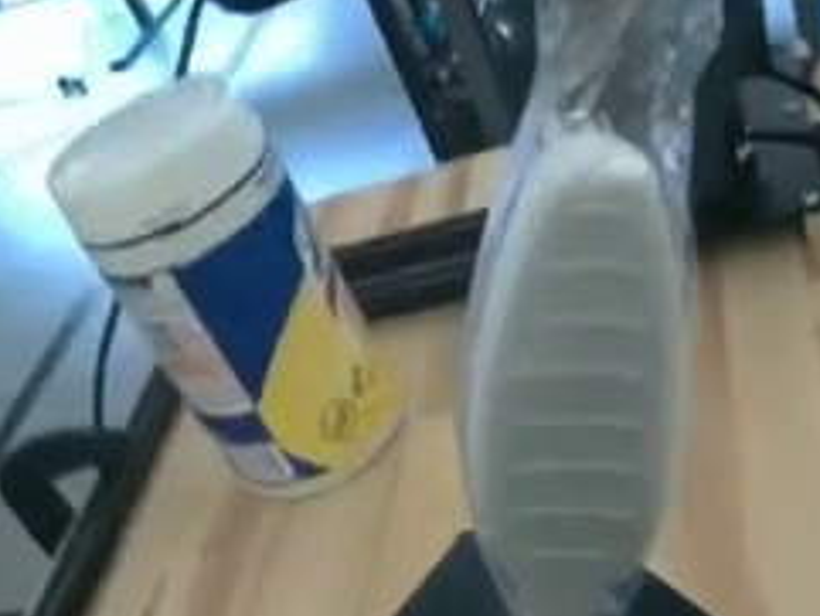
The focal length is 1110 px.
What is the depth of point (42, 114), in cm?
432.0
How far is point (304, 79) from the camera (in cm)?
347.3
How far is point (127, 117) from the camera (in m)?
0.537
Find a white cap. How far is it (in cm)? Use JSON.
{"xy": [165, 154], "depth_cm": 49.2}
